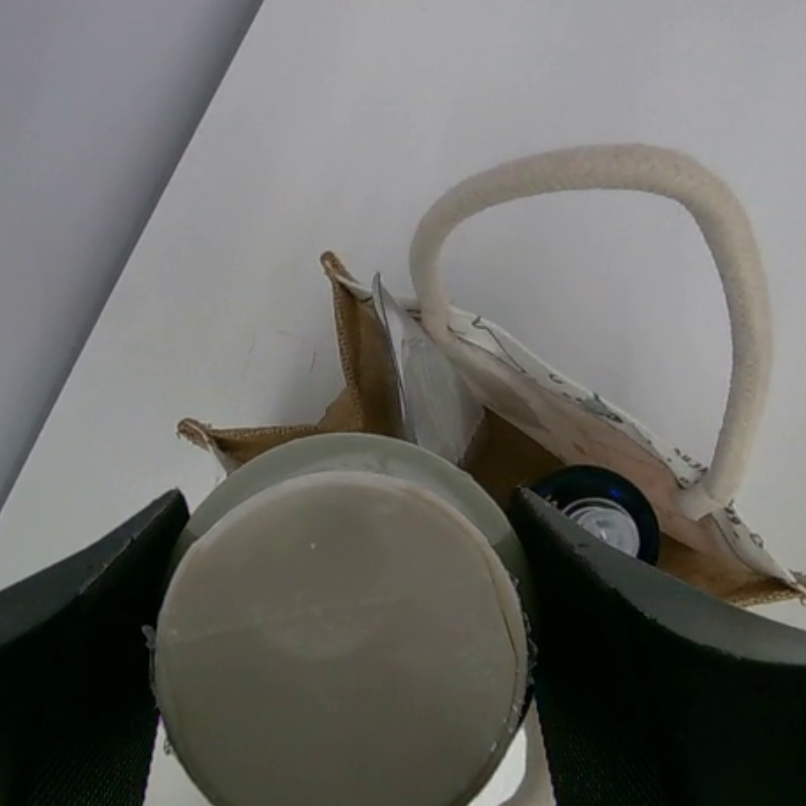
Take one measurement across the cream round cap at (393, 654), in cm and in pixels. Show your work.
Actual size ≈ 4.8 cm
Edges: (157, 654), (527, 654)
Size in the image = 527 − 157 = 370 px
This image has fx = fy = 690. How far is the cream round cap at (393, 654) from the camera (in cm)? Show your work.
Depth = focal length × actual size ÷ size in the image = 690 × 4.8 ÷ 370 = 9.0 cm
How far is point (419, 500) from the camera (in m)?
0.09
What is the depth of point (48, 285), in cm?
43.6
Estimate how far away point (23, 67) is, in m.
0.35
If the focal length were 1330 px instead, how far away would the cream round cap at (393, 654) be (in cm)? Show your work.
Depth = focal length × actual size ÷ size in the image = 1330 × 4.8 ÷ 370 = 17.3 cm
